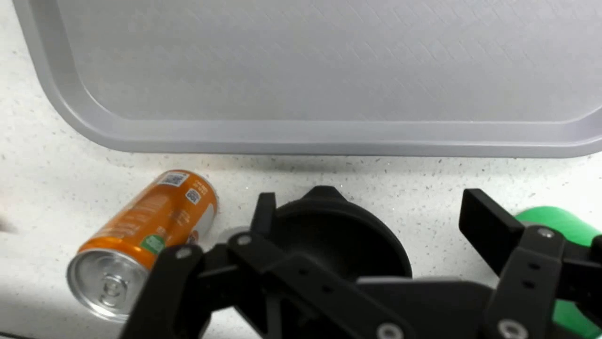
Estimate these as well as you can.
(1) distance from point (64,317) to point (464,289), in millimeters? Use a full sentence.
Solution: A straight line from point (64,317) to point (464,289) would be 423 millimeters long.
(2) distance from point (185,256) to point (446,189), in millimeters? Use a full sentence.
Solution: A straight line from point (185,256) to point (446,189) would be 217 millimeters long.
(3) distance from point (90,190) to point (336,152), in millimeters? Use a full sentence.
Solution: A straight line from point (90,190) to point (336,152) would be 217 millimeters long.
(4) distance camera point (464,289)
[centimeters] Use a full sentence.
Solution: Relative to the camera, point (464,289) sits at a depth of 9.0 centimeters.
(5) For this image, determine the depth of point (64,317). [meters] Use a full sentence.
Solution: Point (64,317) sits 0.363 meters from the camera.
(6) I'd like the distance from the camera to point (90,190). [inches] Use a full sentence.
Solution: The distance from the camera to point (90,190) is 11.7 inches.
